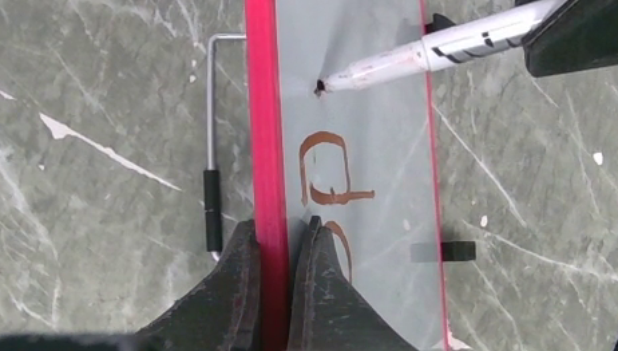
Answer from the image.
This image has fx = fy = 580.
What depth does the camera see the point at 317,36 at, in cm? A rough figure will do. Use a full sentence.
From where the picture was taken, the point at 317,36 is about 16 cm away.
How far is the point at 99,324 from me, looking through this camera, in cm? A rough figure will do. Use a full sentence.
The point at 99,324 has a depth from the camera of 36 cm.
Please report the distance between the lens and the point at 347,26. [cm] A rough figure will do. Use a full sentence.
The range from the camera to the point at 347,26 is 20 cm.
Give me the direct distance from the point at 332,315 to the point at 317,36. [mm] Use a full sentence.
A straight line from the point at 332,315 to the point at 317,36 would be 96 mm long.
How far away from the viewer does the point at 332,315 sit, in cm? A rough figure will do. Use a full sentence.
Along the camera's viewing axis, the point at 332,315 is 9 cm out.
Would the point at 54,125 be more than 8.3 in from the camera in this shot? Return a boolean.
True
